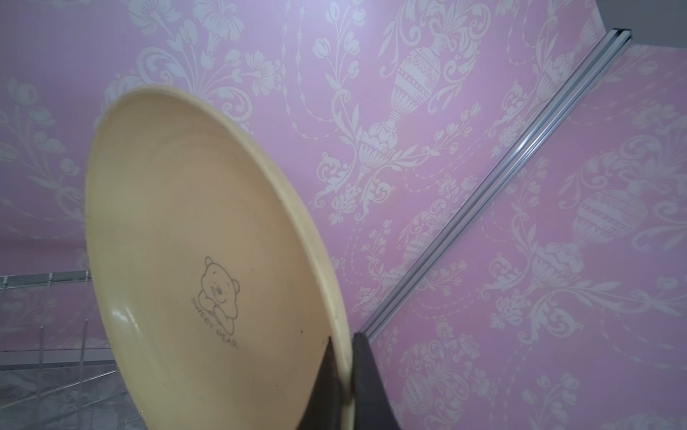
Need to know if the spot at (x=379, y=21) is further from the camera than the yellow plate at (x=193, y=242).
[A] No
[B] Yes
B
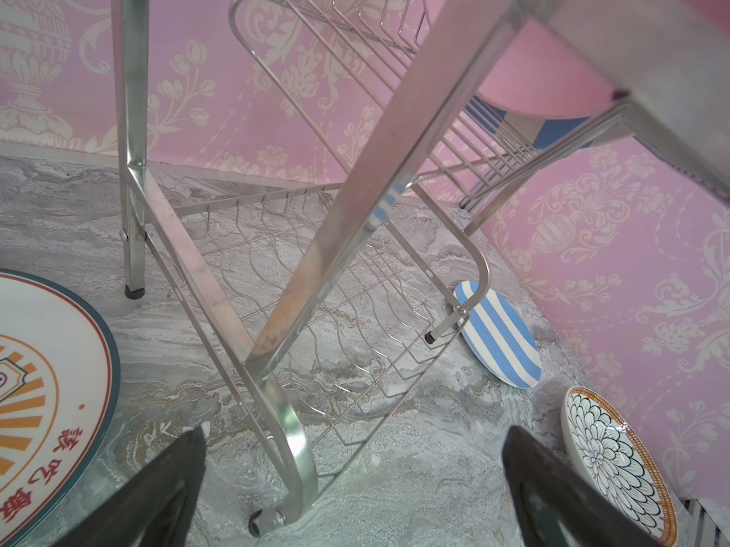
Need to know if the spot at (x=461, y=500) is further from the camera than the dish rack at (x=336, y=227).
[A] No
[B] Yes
B
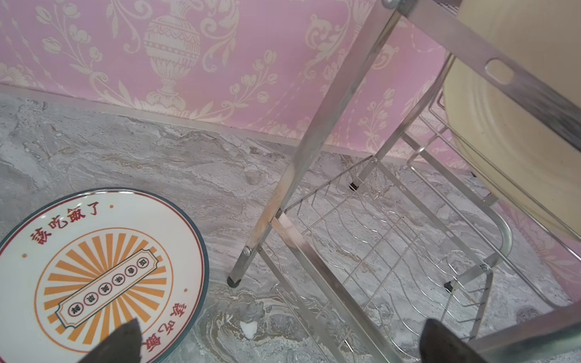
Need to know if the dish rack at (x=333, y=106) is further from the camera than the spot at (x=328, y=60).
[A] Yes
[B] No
B
